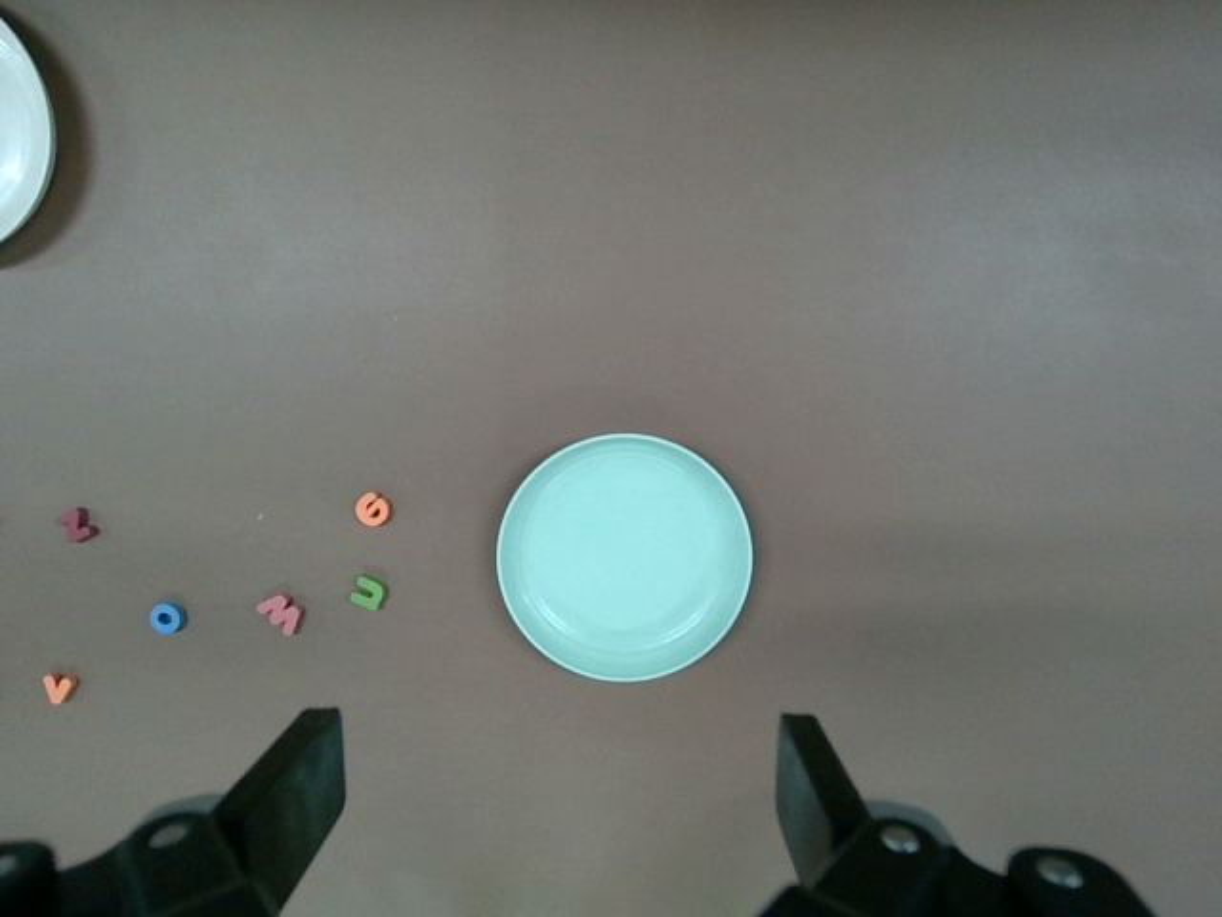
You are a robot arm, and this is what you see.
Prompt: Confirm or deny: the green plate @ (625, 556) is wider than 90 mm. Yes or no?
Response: yes

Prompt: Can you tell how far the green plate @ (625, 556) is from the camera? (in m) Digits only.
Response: 0.594

